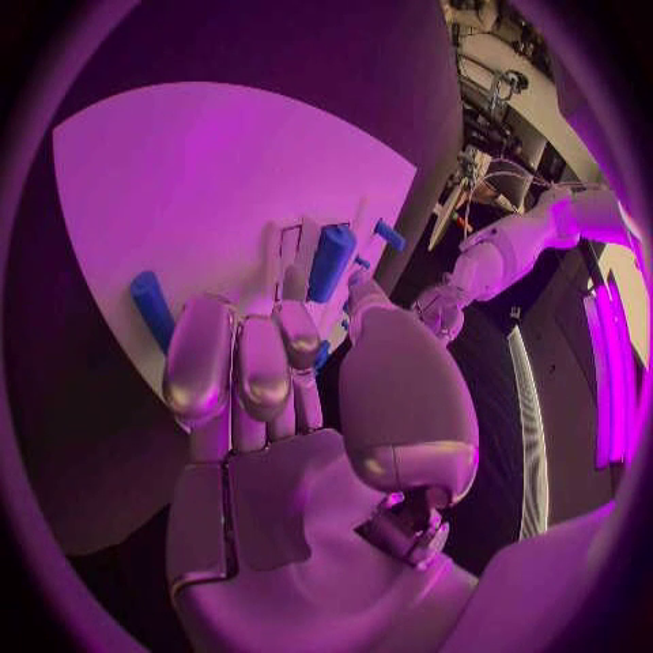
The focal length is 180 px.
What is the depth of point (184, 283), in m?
0.090
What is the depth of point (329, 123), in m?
0.102
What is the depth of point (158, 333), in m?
0.074
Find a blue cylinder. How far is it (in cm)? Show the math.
Pixel: (331, 260)
Opposite edges: (313, 258), (346, 267)
Apparent size = √((346 − 313)² + (267 − 258)²) = 34 px
Physical size ≈ 3.0 cm
Depth = focal length × physical size ÷ apparent size = 180 × 3.0 ÷ 34 = 15.9 cm
